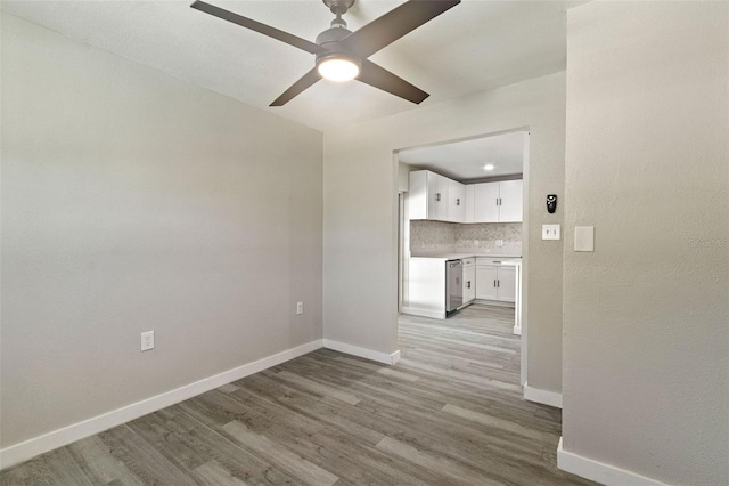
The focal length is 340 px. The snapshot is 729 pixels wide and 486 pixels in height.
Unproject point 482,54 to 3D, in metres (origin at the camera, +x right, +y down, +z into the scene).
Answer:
(0.77, -1.23, 2.19)

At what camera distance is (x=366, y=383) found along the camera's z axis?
286 centimetres

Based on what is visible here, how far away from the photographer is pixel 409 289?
5516mm

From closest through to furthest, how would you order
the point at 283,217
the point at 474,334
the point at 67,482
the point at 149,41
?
1. the point at 67,482
2. the point at 149,41
3. the point at 283,217
4. the point at 474,334

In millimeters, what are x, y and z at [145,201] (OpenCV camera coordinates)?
(-1540, -292, 2355)

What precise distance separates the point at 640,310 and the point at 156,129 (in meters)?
3.15

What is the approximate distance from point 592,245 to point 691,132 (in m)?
0.63

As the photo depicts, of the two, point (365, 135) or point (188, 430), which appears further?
point (365, 135)

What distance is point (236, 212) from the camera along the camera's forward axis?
2920 millimetres

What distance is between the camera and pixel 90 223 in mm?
2113

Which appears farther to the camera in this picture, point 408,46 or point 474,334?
point 474,334

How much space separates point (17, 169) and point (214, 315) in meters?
1.52

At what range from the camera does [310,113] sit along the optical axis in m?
3.22

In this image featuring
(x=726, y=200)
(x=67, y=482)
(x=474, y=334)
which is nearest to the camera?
(x=726, y=200)

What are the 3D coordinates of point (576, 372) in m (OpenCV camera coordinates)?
(1.11, 0.67, 1.75)

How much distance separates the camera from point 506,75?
2.49m

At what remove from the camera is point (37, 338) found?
1.93m

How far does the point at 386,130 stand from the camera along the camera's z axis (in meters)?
3.31

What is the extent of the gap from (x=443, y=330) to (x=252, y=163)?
10.4ft

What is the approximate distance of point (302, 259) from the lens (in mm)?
3547

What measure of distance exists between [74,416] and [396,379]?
7.41 feet

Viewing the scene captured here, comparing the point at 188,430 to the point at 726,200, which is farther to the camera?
the point at 188,430

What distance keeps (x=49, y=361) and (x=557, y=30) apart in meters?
3.54
